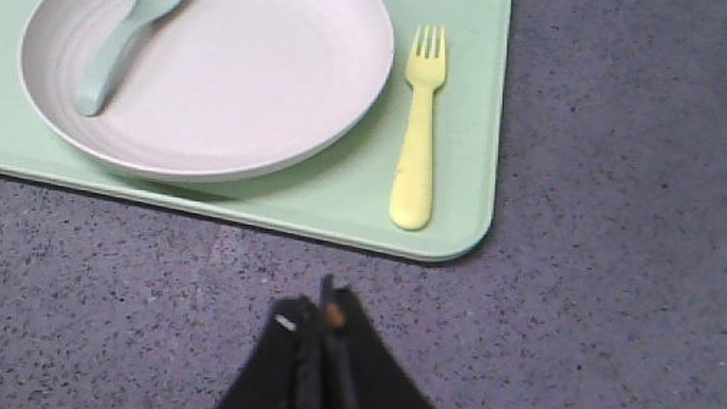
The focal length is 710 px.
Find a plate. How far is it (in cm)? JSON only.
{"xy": [271, 61], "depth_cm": 45.8}
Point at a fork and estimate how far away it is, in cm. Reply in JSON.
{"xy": [412, 190], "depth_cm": 38.1}
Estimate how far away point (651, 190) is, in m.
0.398
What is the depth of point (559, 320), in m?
0.345
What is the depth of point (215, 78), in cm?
44.7
